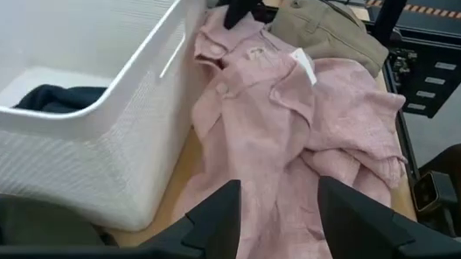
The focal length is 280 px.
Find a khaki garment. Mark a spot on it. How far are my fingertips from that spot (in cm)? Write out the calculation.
Where the fingertips would meet: pixel (278, 193), depth ≈ 11.0 cm
Khaki garment: pixel (329, 23), depth ≈ 52.6 cm
Ahead = object depth − fingertip depth = 52.6 − 11.0 = 41.6 cm
Right of the fingertips ≈ 13.3 cm
Down from the fingertips ≈ -24.4 cm
Straight-line distance = √(ahead² + right² + down²) = √(41.6² + 13.3² + (-24.4)²) = 50.0 cm
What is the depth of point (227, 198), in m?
0.09
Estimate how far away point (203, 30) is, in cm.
34.2
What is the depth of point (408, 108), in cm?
77.6
